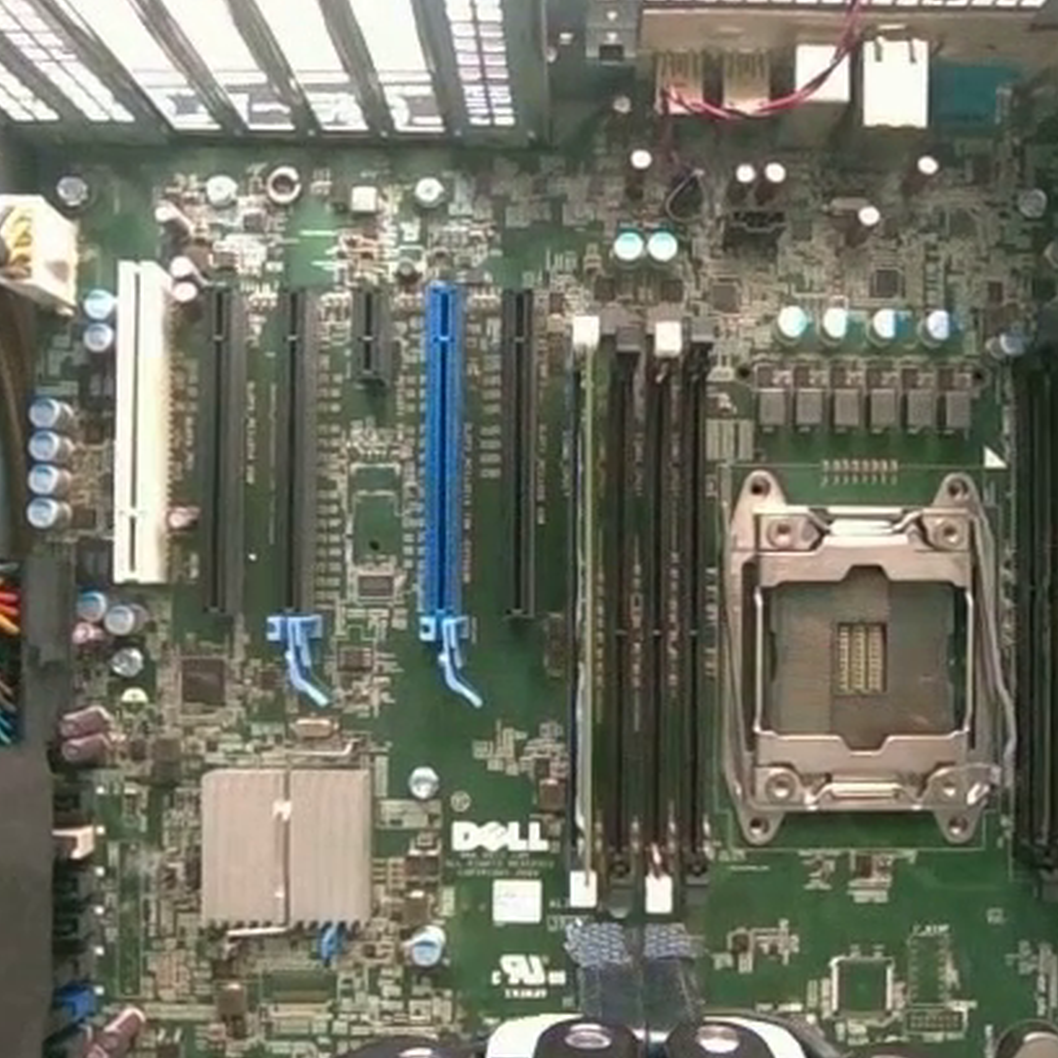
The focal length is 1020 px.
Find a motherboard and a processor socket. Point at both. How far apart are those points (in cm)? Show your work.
Motherboard: pixel (921, 978), depth ~ 28.8 cm
Processor socket: pixel (857, 644), depth ~ 28.7 cm
Offset across the image ~ 9.7 cm
Depth offset = 28.8 - 28.7 = 0.1 cm
Distance = sqrt(offset across the image**2 + depth offset**2) = sqrt(9.7**2 + 0.1**2) = 9.7 cm
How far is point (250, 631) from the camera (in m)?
0.287
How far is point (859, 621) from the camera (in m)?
0.286
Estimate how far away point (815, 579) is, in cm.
28.1
